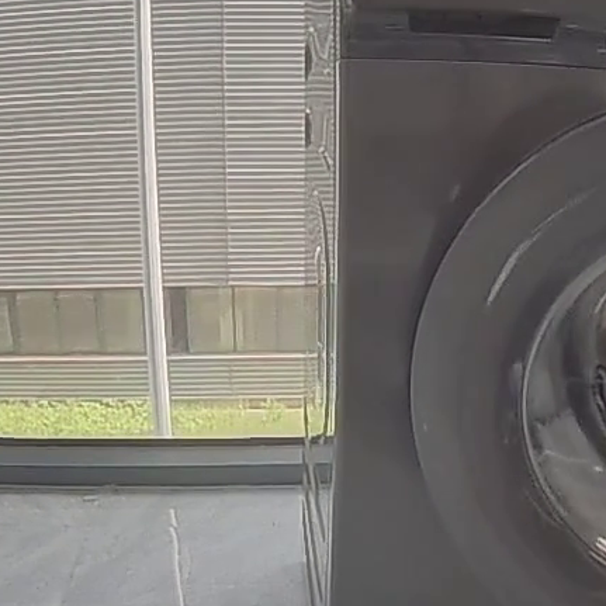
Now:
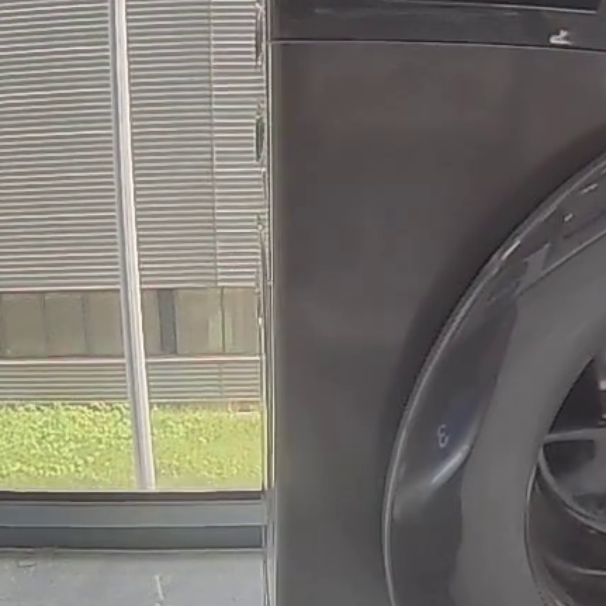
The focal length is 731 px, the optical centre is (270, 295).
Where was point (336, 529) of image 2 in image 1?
[378, 396]
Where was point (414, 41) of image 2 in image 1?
[431, 60]
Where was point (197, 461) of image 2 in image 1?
[239, 409]
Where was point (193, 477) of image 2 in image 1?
[235, 423]
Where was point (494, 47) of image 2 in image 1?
[483, 64]
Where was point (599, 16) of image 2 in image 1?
[554, 42]
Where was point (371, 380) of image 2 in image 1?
[403, 286]
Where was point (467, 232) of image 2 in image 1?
[466, 186]
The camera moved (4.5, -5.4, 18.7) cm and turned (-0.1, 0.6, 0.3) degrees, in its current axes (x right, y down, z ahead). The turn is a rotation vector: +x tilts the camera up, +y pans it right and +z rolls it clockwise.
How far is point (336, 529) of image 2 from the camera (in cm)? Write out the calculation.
Match in image 1: (378, 396)
Lens distortion: too large to triangulate
Depth by eye ≈ 41.6 cm
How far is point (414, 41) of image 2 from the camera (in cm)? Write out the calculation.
Match in image 1: (431, 60)
Lens distortion: too large to triangulate
Depth by eye ≈ 33.8 cm
